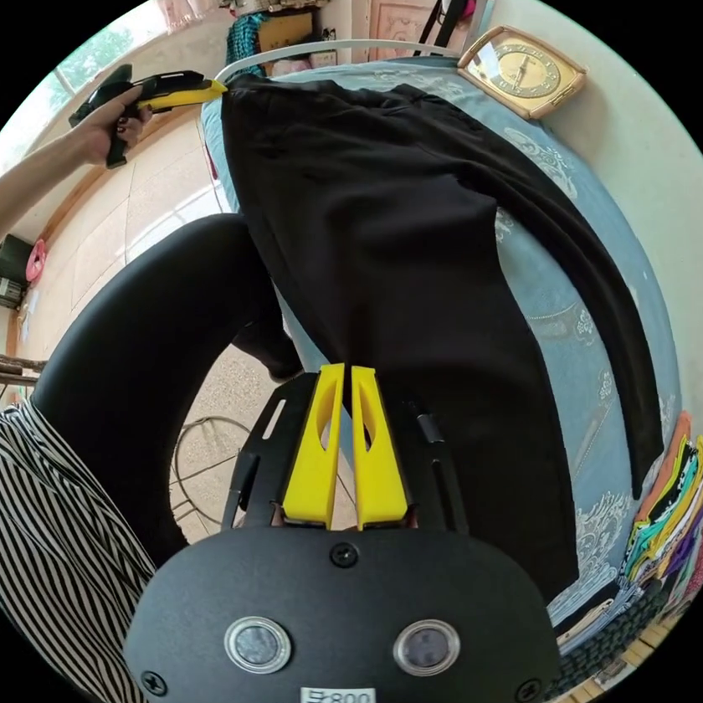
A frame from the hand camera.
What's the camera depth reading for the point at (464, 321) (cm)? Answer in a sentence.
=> The range from the camera to the point at (464, 321) is 20.3 cm.
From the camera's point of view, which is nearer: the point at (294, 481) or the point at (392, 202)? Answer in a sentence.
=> Of the point at (294, 481) and the point at (392, 202), the shallower in depth is the point at (294, 481).
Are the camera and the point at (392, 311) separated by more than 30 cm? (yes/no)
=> No.
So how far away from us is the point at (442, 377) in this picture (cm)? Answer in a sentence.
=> Along the camera's viewing axis, the point at (442, 377) is 18.6 cm out.
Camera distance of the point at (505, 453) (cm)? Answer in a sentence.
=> The point at (505, 453) has a depth from the camera of 17.8 cm.
